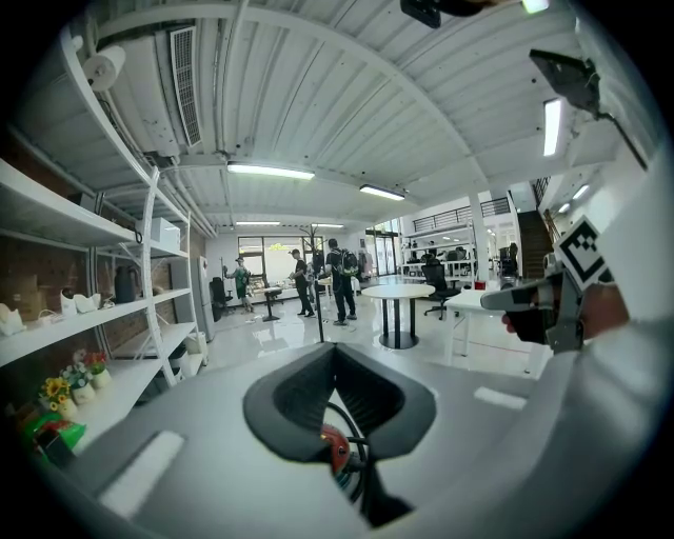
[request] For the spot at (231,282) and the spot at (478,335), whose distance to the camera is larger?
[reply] The spot at (231,282) is the farther one.
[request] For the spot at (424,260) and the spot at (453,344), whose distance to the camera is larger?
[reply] The spot at (424,260) is the farther one.
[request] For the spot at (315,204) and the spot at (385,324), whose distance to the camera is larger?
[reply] The spot at (315,204) is the farther one.
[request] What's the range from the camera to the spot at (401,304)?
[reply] It's 375 cm away.
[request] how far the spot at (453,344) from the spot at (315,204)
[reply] Just about 401 cm.
